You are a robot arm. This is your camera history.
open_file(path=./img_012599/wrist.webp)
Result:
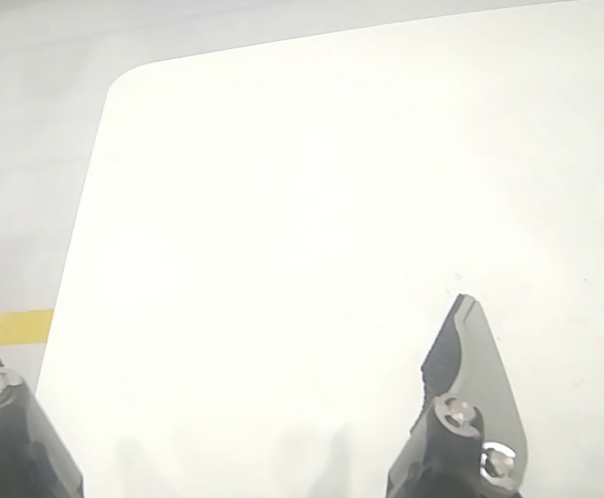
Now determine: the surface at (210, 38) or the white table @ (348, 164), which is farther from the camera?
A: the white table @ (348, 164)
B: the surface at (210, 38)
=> B
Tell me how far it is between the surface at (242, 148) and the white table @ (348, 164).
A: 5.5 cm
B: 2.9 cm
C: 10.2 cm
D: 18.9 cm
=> C
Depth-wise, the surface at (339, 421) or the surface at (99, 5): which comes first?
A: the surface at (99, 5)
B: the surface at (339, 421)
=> B
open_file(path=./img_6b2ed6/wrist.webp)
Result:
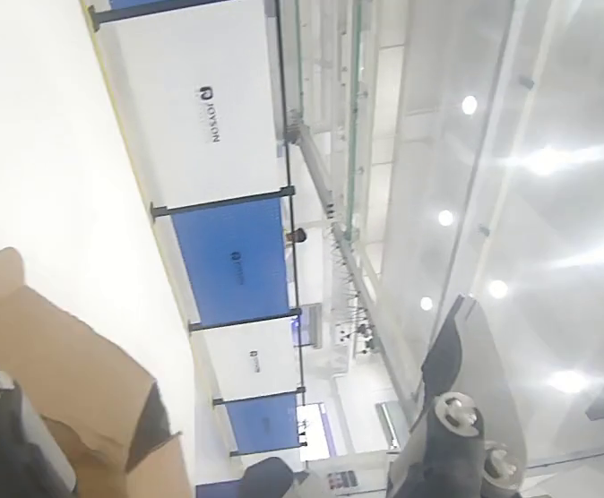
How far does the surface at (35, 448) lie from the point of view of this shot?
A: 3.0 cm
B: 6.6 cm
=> B
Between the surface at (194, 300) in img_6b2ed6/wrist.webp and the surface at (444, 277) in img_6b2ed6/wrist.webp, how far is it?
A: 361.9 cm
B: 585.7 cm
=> A
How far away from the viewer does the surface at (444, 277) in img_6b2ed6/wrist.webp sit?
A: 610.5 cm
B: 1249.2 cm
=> A
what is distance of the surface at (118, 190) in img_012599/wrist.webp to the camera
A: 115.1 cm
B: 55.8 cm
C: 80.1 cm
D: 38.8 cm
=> D
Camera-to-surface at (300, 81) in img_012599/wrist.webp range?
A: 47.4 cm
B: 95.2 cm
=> A
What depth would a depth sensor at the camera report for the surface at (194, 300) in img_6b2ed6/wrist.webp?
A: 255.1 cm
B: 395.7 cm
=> B
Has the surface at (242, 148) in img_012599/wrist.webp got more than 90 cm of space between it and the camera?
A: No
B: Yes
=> A
